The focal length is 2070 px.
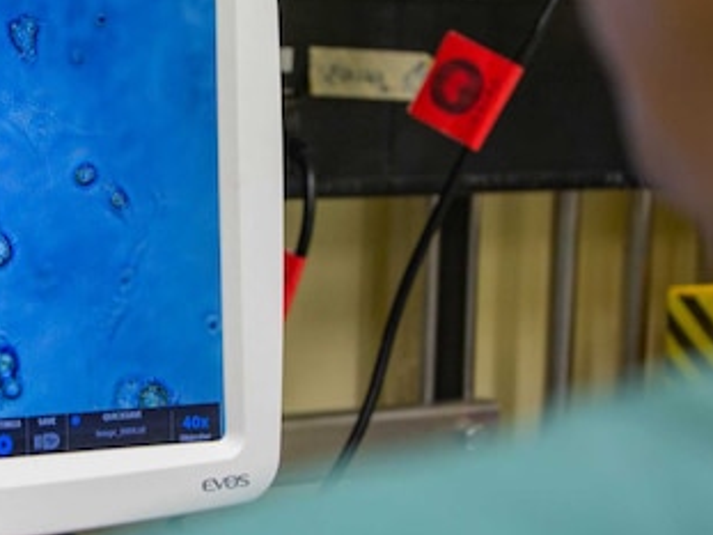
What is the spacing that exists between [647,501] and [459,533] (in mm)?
32

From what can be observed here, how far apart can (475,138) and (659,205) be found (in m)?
0.31

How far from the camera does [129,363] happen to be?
103cm

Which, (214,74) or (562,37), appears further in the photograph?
(562,37)

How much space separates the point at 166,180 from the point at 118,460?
14 cm

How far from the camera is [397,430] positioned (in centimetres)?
155

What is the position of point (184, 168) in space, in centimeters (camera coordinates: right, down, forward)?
(-9, -5, 104)

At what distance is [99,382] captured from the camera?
1.02 meters

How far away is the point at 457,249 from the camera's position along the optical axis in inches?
63.9

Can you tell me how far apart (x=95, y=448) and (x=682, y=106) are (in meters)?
0.56

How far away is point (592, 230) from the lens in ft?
5.69

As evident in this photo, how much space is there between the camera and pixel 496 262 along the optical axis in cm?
168

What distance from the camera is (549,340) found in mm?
1709

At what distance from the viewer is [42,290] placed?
99 cm

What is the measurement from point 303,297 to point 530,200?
8.8 inches

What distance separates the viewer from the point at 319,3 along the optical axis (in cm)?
142

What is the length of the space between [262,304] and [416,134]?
1.47ft

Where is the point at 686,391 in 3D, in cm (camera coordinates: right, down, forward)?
(6, 2, 39)

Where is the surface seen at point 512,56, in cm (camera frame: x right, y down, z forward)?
(11, -16, 155)

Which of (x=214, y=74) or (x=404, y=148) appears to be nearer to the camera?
(x=214, y=74)

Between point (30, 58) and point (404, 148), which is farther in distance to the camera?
point (404, 148)
